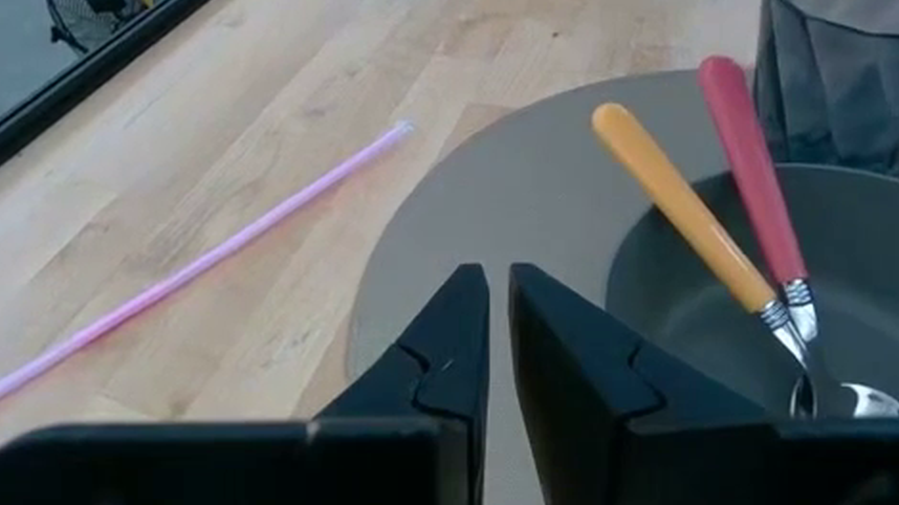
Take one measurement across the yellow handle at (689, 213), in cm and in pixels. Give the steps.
Real size ≈ 9.6 cm
Endpoints: (598, 106), (766, 303)
Size in pixels = sqrt((766 - 598)^2 + (303 - 106)^2) = 259 px
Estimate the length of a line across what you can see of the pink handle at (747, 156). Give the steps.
Real size ≈ 9.5 cm
Endpoints: (714, 55), (789, 280)
Size in pixels = sqrt((789 - 714)^2 + (280 - 55)^2) = 237 px
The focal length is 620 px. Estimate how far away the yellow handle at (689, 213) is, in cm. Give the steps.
Depth = focal length * real size / size in pixels = 620 * 9.6 / 259 = 23.0 cm
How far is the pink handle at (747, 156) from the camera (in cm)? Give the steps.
Depth = focal length * real size / size in pixels = 620 * 9.5 / 237 = 24.9 cm
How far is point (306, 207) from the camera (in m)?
0.36
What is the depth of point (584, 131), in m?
0.38
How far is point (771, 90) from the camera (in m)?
0.27
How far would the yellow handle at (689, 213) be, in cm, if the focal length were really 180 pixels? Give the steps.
Depth = focal length * real size / size in pixels = 180 * 9.6 / 259 = 6.7 cm
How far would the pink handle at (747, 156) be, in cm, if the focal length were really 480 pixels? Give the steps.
Depth = focal length * real size / size in pixels = 480 * 9.5 / 237 = 19.2 cm
